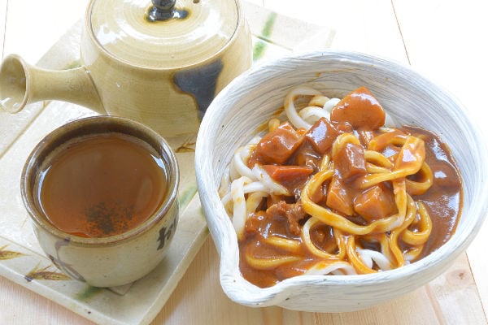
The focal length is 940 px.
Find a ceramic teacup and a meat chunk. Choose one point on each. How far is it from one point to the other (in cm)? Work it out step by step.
Ceramic teacup: pixel (106, 246), depth ≈ 48.5 cm
Meat chunk: pixel (359, 110), depth ≈ 54.4 cm
Gap across the image ≈ 15.7 cm
Depth gap = 54.4 − 48.5 = 5.9 cm
Distance = √(gap across the image² + depth gap²) = √(15.7² + 5.9²) = 16.8 cm
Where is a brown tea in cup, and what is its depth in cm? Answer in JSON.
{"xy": [101, 184], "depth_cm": 52.9}
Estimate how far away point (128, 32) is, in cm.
55.5
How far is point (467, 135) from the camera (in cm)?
52.4
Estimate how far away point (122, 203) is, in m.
0.523
